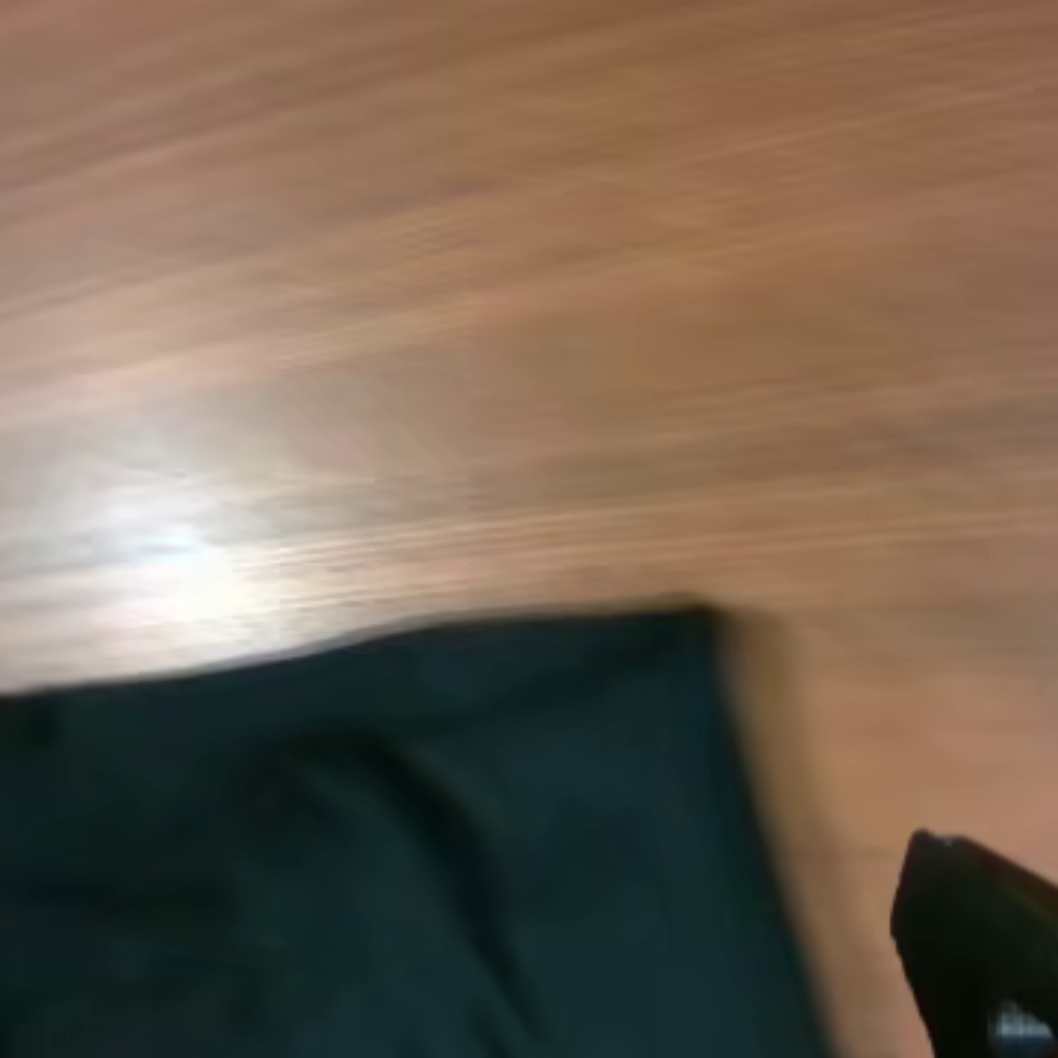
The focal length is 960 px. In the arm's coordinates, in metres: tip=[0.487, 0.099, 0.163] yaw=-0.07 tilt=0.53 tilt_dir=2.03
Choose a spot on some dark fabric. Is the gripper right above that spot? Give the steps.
Dark fabric: pixel (393, 847)
Going straight down, the gripper lands at: (637, 673)
Offset right in the image ≈ -0.068 m
Offset up in the image ≈ -0.051 m
Image right, in the arm's axes = (cos(yaw), sin(yaw)) = (cos(-0.07), sin(-0.07)) = (0.998, -0.070)
Image up, in the arm's axes = (-sin(yaw), cos(yaw)) = (0.070, 0.998)
Move = offset right * image right + offset up * image up = -0.068 * (0.998, -0.070) + (-0.051) * (0.070, 0.998) = (-0.071, -0.046) m
Goal = tip + move = (0.487, 0.099) + (-0.071, -0.046) = (0.416, 0.053) m
Length of the move = sqrt((-0.071)^2 + (-0.046)^2) = 0.085 m
Lined up (within 0.02 m)? 0.085 >= 0.02, so no
